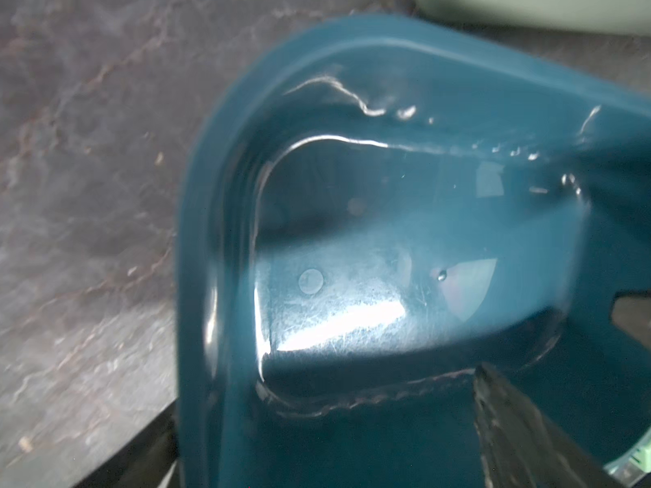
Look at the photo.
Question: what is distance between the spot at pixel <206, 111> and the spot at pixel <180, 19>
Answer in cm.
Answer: About 2.9 centimetres.

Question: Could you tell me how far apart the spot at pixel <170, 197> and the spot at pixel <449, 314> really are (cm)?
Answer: About 15.8 centimetres.

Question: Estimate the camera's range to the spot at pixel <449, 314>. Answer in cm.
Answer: About 16.4 centimetres.

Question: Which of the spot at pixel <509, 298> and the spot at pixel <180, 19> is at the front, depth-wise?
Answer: The spot at pixel <180, 19>.

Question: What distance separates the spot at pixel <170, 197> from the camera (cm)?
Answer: About 11.3 centimetres.

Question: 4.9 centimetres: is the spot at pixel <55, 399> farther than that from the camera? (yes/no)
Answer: Yes.

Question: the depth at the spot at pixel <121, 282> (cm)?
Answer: About 11.5 centimetres.

